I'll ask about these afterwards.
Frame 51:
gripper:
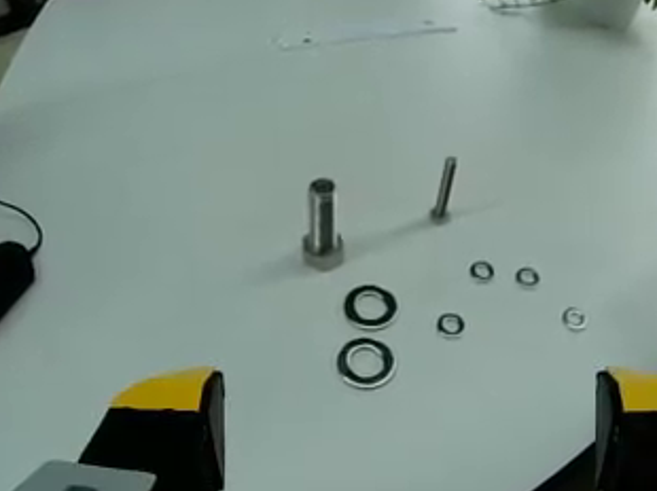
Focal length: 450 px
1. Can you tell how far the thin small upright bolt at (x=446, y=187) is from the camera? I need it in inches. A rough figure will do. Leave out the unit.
14
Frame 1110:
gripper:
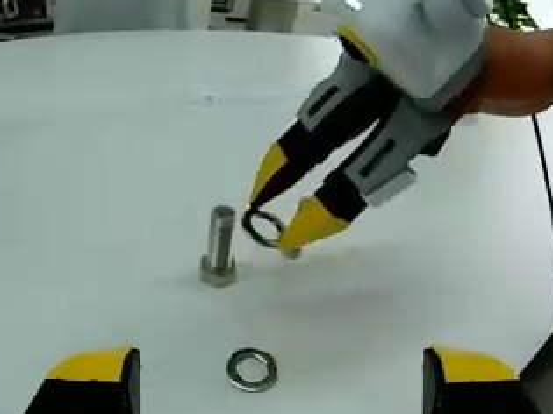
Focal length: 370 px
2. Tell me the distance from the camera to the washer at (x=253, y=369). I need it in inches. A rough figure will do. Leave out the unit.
10
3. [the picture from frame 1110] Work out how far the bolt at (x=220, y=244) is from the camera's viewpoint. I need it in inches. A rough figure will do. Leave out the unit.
11
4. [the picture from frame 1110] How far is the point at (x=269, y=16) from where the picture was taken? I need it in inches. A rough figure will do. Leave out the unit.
129
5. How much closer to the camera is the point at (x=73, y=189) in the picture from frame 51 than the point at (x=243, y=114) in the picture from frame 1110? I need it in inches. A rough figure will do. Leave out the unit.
8
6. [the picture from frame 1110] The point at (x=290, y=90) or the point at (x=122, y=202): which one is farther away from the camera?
point at (x=290, y=90)
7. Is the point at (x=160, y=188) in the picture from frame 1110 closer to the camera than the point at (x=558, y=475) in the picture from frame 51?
Nope
